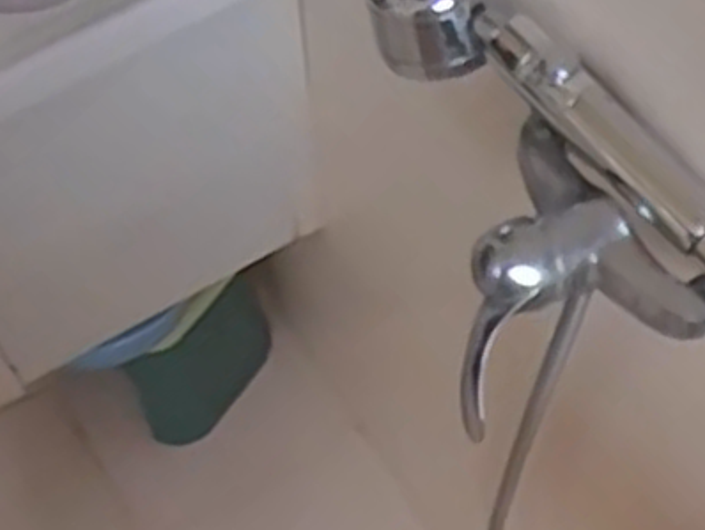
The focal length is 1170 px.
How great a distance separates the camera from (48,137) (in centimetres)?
92.5

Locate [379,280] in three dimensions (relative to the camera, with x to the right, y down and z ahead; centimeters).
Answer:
(3.3, 2.0, 142.6)

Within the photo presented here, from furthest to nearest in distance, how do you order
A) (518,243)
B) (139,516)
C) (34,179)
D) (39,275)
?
(139,516) > (39,275) > (34,179) > (518,243)

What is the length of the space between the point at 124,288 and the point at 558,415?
43.6 centimetres

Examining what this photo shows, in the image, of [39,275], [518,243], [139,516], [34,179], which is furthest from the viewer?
[139,516]

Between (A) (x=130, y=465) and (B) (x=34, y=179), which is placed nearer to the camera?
(B) (x=34, y=179)

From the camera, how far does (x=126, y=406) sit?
1.43 meters

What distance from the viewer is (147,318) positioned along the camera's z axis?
1.20 meters

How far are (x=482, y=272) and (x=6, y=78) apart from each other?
0.43 meters

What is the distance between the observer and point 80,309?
1.14 metres

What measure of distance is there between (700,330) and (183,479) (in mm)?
977

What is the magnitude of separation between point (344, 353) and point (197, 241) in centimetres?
36.0

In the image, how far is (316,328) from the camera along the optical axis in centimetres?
146.0

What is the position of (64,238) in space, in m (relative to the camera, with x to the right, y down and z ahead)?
(-0.257, -0.023, 1.046)

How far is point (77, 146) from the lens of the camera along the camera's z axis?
0.95 meters

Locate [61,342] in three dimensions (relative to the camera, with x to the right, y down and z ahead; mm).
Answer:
(-288, 77, 1153)

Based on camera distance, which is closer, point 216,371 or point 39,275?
point 39,275

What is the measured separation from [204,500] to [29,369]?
0.38m

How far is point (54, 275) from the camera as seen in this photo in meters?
1.08

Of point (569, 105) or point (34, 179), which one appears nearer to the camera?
point (569, 105)

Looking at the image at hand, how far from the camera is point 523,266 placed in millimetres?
610

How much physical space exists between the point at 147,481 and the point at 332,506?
23.3cm

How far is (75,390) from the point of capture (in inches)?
55.87
